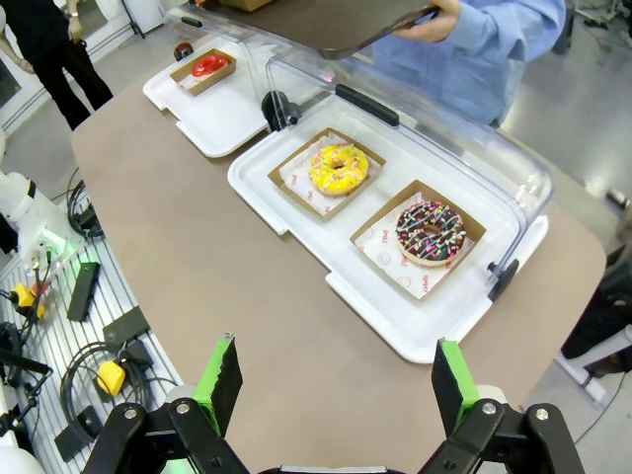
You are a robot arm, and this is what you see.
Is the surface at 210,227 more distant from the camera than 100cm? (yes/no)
no
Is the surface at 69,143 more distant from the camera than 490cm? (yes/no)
no
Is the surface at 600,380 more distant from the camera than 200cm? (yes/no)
no
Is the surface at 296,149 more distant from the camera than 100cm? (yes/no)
no
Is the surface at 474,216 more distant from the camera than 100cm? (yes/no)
no
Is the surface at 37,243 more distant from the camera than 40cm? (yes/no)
yes
